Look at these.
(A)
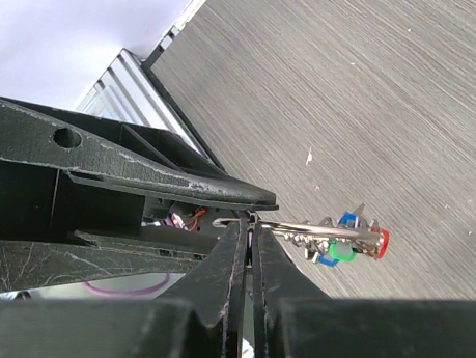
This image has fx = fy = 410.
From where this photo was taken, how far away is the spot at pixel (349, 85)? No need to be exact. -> around 49 centimeters
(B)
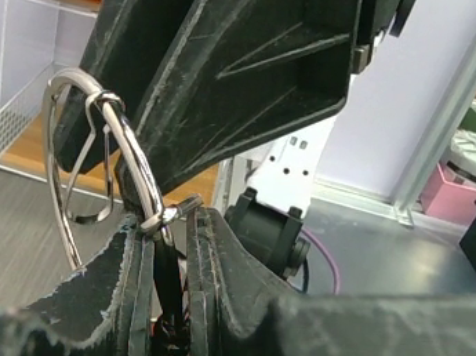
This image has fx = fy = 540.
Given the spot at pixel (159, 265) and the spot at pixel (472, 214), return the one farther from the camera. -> the spot at pixel (472, 214)
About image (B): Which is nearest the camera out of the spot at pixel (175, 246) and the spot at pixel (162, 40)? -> the spot at pixel (175, 246)
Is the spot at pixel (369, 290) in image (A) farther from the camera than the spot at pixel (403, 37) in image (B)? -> nope
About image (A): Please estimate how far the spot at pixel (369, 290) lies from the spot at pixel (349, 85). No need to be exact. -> around 24 centimeters
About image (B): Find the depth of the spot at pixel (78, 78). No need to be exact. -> around 13 centimeters
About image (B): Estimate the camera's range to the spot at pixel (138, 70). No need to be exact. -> around 15 centimeters
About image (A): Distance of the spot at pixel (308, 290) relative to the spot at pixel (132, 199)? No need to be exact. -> around 13 centimeters
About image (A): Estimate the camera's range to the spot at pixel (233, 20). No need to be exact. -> around 61 centimeters
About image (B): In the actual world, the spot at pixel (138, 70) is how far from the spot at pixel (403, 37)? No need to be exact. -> around 68 centimeters
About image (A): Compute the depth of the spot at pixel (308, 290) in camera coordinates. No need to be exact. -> around 9 centimeters
